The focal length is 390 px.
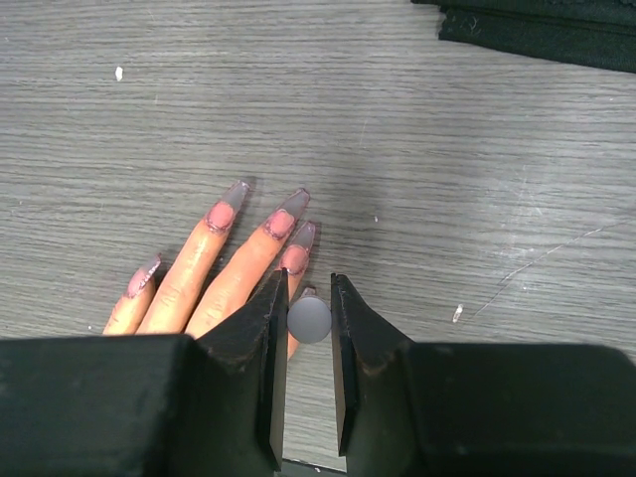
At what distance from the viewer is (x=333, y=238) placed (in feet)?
0.561

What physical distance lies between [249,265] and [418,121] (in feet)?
0.296

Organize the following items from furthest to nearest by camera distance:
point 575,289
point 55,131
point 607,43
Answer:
point 55,131 → point 575,289 → point 607,43

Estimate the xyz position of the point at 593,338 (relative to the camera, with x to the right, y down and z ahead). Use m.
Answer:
(0.112, 0.041, 0.158)

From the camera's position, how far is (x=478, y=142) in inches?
5.93

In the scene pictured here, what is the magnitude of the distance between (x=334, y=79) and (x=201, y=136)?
0.064m

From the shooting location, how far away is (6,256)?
0.214m

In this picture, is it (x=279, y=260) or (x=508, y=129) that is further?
(x=279, y=260)

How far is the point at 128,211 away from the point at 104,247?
2.6cm

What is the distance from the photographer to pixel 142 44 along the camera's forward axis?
171mm

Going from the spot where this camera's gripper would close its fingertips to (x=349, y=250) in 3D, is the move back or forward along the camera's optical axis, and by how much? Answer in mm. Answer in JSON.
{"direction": "forward", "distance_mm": 22}

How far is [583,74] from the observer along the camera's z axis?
0.455ft

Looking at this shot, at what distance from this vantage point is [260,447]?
0.235 ft

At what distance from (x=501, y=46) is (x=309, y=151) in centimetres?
8.1

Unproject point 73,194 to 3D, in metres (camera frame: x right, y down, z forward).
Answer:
(-0.125, -0.022, 0.195)

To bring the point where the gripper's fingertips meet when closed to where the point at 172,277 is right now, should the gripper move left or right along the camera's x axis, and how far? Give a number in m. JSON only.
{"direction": "left", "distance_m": 0.061}

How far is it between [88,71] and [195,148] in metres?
0.063

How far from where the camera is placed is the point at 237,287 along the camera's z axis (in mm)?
164

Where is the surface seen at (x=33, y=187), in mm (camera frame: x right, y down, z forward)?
(-149, -26, 200)

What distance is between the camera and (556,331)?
0.525 ft

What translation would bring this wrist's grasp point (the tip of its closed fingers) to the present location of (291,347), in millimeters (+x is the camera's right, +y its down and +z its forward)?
(-10, 32, 27)

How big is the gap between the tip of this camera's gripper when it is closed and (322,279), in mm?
28

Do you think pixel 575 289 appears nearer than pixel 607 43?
No

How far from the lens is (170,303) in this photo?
0.552ft

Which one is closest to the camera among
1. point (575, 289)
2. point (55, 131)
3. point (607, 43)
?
point (607, 43)

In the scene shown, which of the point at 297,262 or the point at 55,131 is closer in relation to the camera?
the point at 297,262

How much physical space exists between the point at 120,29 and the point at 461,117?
5.99 inches
